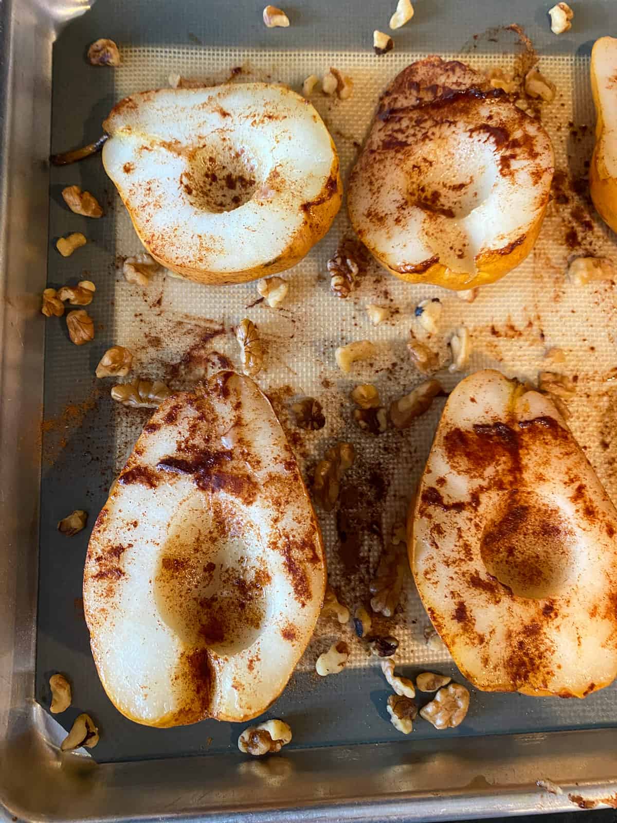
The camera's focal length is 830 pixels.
Verify: width of the roasted pear half @ [205, 562] > 43 mm?
yes
What's the actual width across the chopped walnut @ [388, 580], in millimetres?
Somewhere near 9 mm.
Before I go further, how long is the roasted pear half @ [205, 562], in millimetres?
99 mm.
Measure the walnut piece @ [331, 474] for me, longest side. I need it in millimetres.
I'd guess 21 mm.
Please estimate how far the roasted pear half @ [205, 562] lies from the chopped walnut @ [388, 580]. I need it in millimetres.
58 mm or so.
